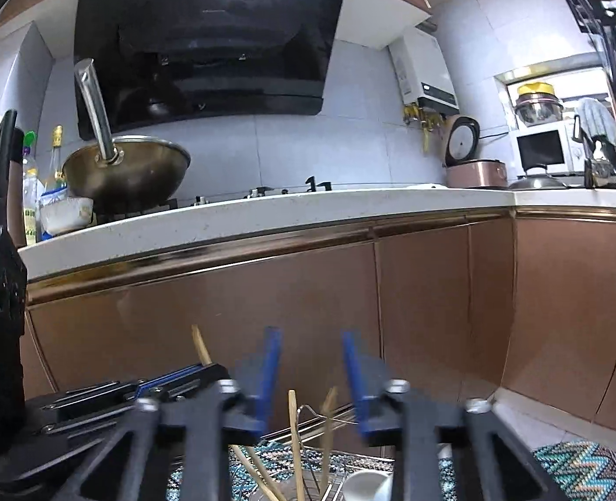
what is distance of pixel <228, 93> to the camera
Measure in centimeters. approx. 76.9 cm
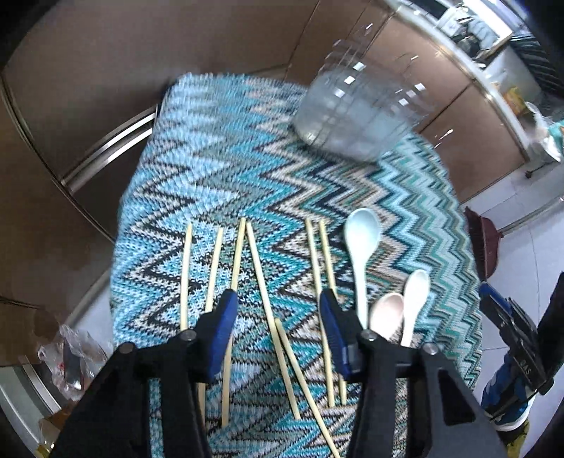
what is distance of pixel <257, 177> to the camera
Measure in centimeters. approx. 22.1 cm
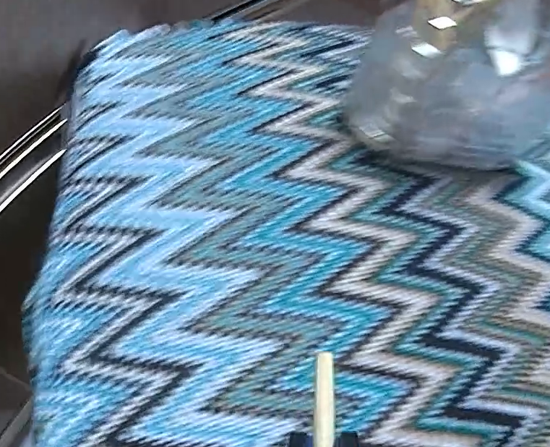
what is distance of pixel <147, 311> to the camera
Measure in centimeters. approx. 21.3 cm
